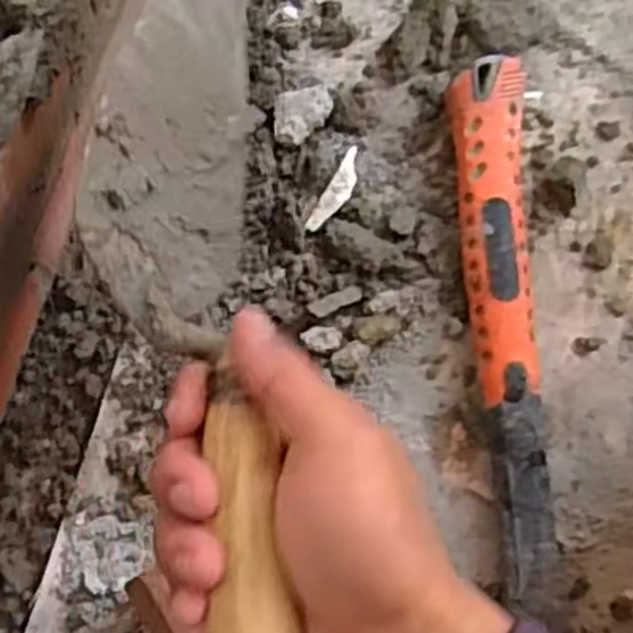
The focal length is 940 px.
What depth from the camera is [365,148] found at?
0.486m

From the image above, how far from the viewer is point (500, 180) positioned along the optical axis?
0.464 m

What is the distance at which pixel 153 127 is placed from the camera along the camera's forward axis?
0.337m

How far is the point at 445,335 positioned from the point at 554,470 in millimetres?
83

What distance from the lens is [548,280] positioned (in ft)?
1.581

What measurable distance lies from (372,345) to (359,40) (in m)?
0.161

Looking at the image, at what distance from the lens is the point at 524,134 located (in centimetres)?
49.7

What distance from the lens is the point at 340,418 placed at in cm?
27.4

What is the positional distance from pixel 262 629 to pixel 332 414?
0.222 ft

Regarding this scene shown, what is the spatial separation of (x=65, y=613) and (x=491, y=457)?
21.5cm

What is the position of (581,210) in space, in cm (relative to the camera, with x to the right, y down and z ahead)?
(13.0, -5.2, 48.9)

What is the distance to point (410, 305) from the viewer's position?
467mm

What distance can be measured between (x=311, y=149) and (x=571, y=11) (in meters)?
0.155

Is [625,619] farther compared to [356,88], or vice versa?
[356,88]

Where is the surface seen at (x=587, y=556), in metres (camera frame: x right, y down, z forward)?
(0.128, 0.114, 0.454)

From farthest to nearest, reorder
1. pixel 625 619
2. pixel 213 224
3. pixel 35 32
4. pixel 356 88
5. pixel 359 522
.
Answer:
pixel 356 88
pixel 625 619
pixel 213 224
pixel 35 32
pixel 359 522

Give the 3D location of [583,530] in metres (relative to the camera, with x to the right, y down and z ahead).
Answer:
(0.125, 0.102, 0.453)

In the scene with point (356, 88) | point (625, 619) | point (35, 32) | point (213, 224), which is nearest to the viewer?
point (35, 32)

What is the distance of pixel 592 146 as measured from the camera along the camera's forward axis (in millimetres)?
498

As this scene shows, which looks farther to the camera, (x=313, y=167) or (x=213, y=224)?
(x=313, y=167)

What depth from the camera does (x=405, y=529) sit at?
0.871ft

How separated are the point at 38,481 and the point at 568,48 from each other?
0.345 m
